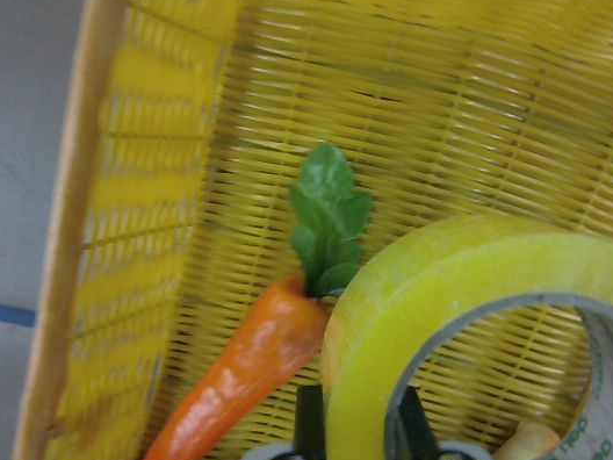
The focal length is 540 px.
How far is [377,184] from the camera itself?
0.25 meters

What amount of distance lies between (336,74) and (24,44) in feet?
0.50

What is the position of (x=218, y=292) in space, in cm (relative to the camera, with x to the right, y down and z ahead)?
(-4.3, 3.1, 26.8)

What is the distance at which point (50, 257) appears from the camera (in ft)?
0.66

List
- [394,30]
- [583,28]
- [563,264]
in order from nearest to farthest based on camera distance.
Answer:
[563,264], [583,28], [394,30]

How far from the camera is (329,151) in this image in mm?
246

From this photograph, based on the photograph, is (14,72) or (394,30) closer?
(394,30)

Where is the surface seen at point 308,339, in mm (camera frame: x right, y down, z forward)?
(1, 49, 240)

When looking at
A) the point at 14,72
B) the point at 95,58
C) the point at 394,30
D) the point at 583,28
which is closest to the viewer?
the point at 95,58

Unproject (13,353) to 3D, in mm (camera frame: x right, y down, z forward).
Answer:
(-161, 68, 299)

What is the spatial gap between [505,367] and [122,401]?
0.19 m

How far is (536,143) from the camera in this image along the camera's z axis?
24.2 centimetres

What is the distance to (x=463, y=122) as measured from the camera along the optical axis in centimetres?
24.2

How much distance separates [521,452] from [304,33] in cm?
22.7

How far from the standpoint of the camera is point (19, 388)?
0.30 meters

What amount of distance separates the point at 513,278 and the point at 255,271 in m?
0.16

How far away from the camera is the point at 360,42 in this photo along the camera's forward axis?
0.24 m

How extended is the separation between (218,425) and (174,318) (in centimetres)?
5.6

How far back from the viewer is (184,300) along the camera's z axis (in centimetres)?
27.0

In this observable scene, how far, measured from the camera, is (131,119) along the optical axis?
0.662 ft

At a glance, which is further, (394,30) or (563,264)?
(394,30)

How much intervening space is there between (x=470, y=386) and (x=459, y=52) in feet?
0.54
